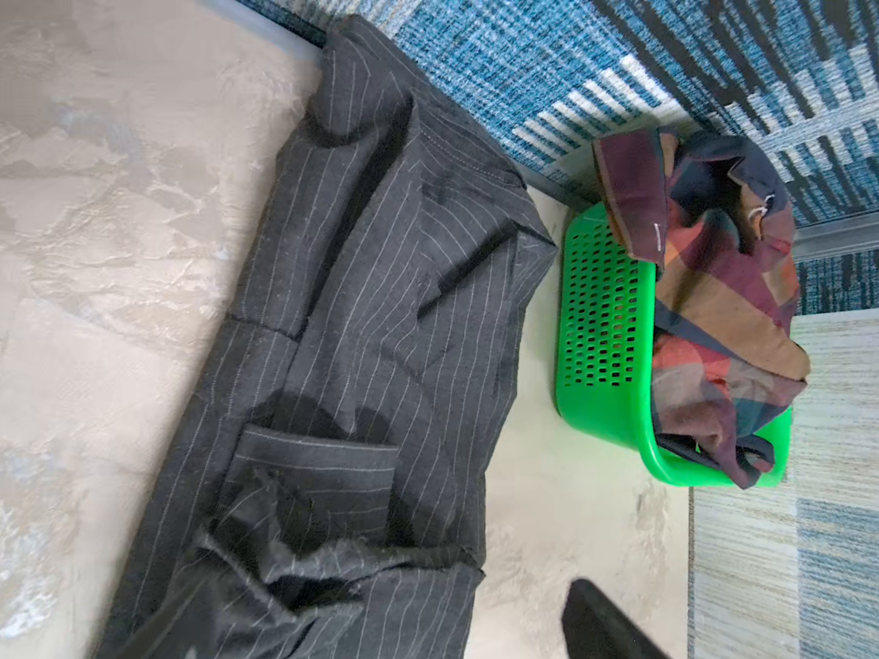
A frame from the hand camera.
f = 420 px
1. Which sideways direction is away from the cloth at [321, 491] for the gripper, left or right?
Right
2. So to get the green basket at [609, 285] to the cloth at [321, 491], are we moving it closer to the camera or farther from the camera?
Closer
3. In terms of the image's left and right, which way does the cloth at [321, 491] go to reach the green basket at [609, 285]?
Right
4. If someone slid the cloth at [321, 491] over to the green basket at [609, 285], would it travel up or down in the frame?
Up
